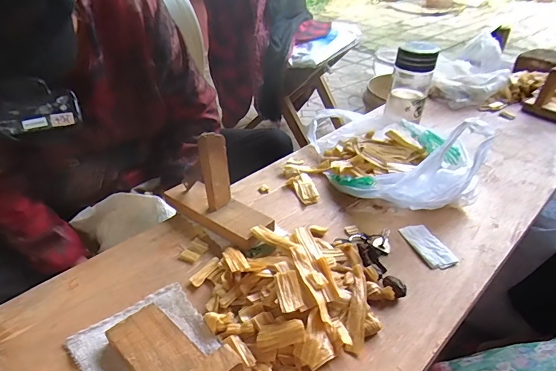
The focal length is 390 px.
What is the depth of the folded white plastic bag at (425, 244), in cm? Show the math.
Opposite edges: (407, 226), (449, 267)
True size ≈ 8.1 cm
Size in pixels = √((449 - 407)² + (267 - 226)²) = 59 px
Depth = focal length × true size / size in pixels = 390 × 8.1 / 59 = 53.5 cm
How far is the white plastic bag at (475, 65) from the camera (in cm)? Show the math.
Opposite edges: (429, 94), (502, 53)
True size ≈ 19.8 cm
Size in pixels = √((502 - 429)² + (94 - 53)²) = 84 px
Depth = focal length × true size / size in pixels = 390 × 19.8 / 84 = 91.9 cm
